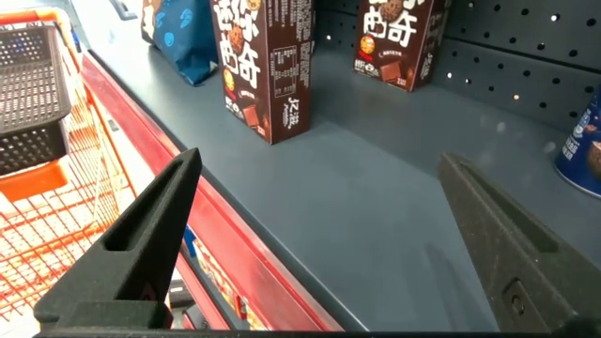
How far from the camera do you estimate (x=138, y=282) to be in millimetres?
72

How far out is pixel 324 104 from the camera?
31.1 centimetres

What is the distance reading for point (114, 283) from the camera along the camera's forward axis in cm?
6.6

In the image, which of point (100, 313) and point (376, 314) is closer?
point (100, 313)

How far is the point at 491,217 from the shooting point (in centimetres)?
8.8

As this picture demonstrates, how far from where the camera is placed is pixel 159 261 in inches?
3.29

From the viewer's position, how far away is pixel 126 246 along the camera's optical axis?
3.16 inches

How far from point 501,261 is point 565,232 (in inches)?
6.19

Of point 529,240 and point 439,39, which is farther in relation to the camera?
point 439,39

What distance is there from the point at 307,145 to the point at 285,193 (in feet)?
0.193

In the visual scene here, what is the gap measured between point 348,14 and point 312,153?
26.8cm

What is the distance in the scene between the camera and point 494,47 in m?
0.311

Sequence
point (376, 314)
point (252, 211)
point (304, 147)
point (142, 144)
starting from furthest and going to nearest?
point (142, 144) > point (304, 147) > point (252, 211) > point (376, 314)

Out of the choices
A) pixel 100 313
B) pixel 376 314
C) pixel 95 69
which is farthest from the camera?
pixel 95 69

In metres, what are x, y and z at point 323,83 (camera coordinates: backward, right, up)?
(-0.348, 0.027, 0.097)

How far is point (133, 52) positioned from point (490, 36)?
441 millimetres

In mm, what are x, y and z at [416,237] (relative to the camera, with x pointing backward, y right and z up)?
(-189, 72, -43)

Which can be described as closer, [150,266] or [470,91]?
[150,266]

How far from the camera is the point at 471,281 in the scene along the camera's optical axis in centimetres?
16.7

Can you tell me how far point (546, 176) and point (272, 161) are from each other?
0.208 m

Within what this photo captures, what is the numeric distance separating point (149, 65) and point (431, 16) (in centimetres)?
33.3

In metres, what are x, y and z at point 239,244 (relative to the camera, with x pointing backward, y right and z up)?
(-0.207, -0.040, -0.052)

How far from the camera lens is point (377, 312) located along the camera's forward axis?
15.6 centimetres
